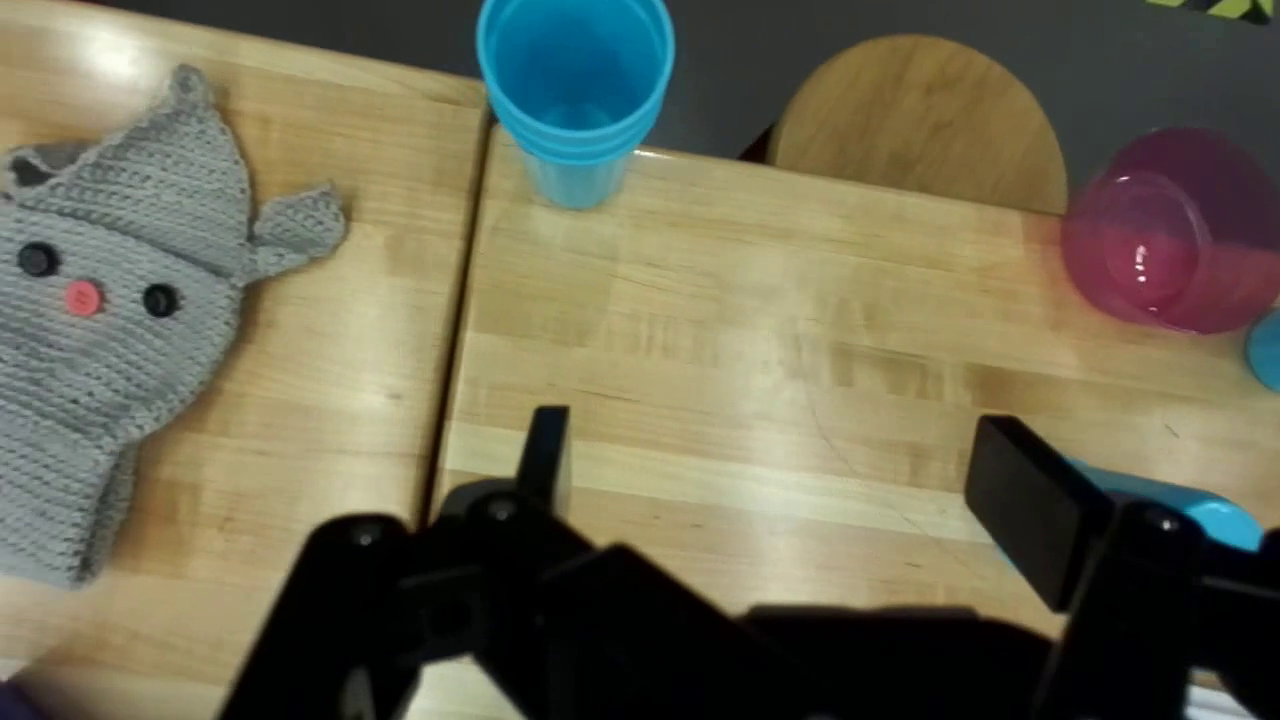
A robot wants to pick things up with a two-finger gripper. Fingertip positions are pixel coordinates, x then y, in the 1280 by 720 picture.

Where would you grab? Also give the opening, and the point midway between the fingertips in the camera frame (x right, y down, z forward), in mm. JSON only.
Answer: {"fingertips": [[301, 179], [310, 233]], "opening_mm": 32, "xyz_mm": [-183, -84, 401]}

